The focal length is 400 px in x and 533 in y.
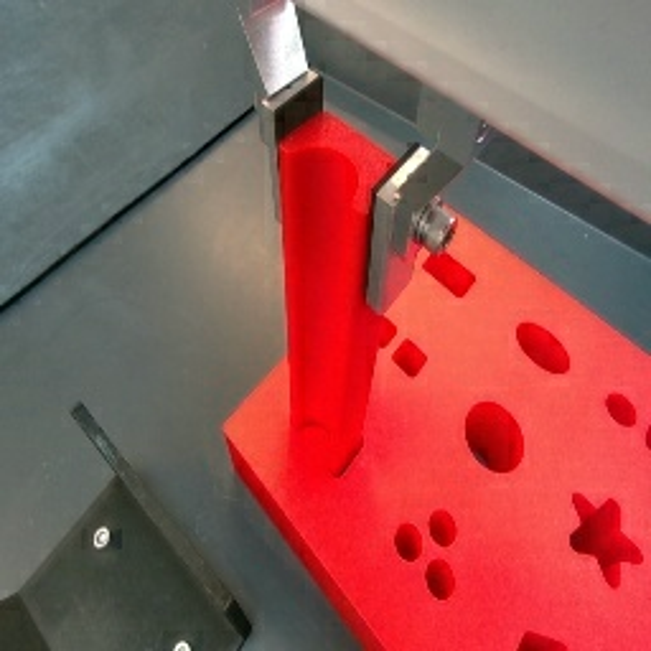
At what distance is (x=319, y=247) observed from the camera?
5.62 inches

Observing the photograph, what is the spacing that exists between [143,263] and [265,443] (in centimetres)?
20.6

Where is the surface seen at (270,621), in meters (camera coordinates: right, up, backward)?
(-0.028, -0.134, -0.237)

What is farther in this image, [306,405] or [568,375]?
[568,375]

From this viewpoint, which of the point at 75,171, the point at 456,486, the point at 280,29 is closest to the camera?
the point at 280,29

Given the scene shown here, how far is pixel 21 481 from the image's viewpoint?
0.271 meters

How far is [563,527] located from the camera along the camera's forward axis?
0.217 metres

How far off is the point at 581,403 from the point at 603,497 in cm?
4.6

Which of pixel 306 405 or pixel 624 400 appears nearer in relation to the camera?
pixel 306 405

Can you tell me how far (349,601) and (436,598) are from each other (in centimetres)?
4.4

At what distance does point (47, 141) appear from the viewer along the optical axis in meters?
0.354

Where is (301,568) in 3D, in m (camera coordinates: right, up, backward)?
(-0.011, -0.116, -0.250)

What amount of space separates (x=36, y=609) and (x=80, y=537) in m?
0.033

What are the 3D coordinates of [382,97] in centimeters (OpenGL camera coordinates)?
(8.0, 21.1, -48.8)

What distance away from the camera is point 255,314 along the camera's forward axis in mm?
341

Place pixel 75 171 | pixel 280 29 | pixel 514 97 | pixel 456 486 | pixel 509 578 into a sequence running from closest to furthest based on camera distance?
1. pixel 514 97
2. pixel 280 29
3. pixel 509 578
4. pixel 456 486
5. pixel 75 171

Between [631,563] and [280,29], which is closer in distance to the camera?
[280,29]

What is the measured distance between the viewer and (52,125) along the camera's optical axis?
0.357m

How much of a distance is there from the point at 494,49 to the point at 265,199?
0.354m

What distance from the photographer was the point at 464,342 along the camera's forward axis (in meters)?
0.272

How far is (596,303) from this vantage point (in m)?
0.354

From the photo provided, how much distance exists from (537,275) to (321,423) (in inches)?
7.94

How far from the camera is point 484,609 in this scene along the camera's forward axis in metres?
0.199
